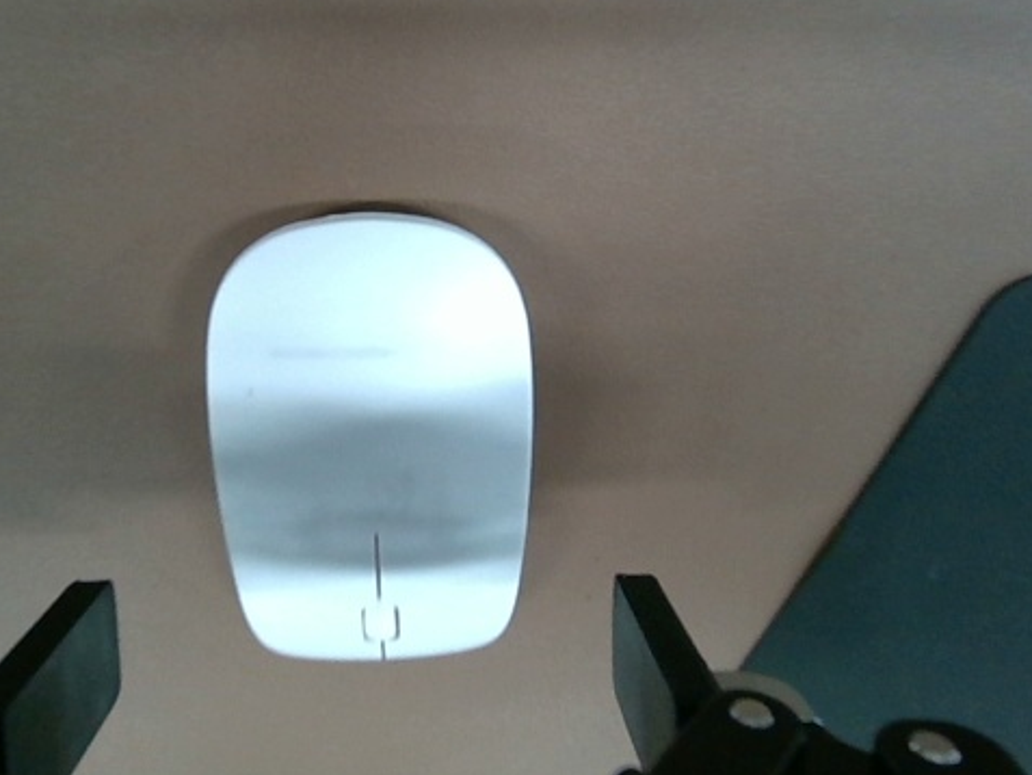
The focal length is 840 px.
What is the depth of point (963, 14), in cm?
14.0
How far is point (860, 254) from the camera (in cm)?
16.1
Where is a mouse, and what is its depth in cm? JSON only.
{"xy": [368, 431], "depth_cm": 15.9}
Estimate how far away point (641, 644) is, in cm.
12.8
